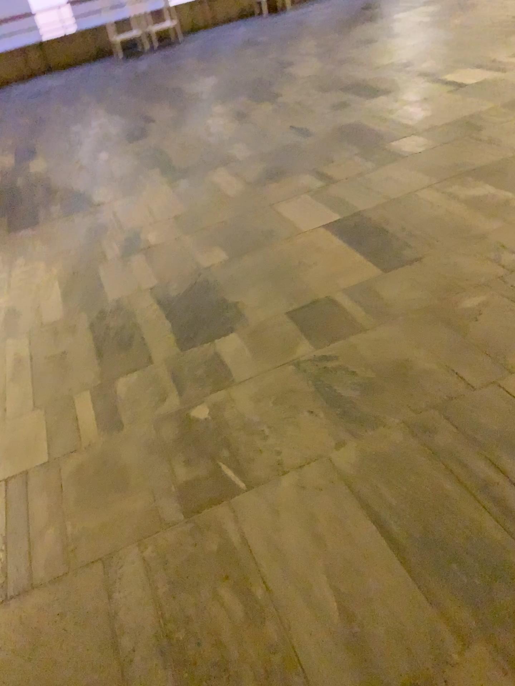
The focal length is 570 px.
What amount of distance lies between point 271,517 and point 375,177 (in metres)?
2.30

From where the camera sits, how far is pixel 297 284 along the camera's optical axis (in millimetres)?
2426

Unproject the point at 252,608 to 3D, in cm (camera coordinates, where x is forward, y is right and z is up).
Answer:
(129, -1, -62)

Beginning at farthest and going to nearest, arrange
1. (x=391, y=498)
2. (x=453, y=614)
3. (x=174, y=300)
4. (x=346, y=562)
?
(x=174, y=300), (x=391, y=498), (x=346, y=562), (x=453, y=614)

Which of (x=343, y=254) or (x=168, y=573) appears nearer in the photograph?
(x=168, y=573)

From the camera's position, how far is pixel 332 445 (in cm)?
165

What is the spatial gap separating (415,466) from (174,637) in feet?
2.41

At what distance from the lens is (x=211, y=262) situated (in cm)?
275

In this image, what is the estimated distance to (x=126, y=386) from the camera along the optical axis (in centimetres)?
208

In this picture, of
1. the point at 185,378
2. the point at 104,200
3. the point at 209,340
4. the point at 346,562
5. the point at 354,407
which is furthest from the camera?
the point at 104,200

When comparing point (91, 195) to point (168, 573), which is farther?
point (91, 195)

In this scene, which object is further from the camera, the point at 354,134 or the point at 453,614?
the point at 354,134

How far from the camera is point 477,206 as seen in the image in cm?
265

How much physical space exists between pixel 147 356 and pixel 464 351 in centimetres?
115

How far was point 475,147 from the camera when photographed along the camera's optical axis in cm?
327

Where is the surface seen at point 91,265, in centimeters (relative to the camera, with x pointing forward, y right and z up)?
(302, -87, 37)

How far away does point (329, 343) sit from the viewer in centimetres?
204

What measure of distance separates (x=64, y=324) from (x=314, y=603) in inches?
68.4

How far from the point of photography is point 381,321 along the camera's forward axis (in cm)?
208

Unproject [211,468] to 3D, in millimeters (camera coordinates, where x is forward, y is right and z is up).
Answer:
(1665, -130, -390)

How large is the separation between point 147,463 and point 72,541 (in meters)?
0.31

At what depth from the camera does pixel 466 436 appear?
1562mm

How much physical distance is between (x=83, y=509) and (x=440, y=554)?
0.98 metres
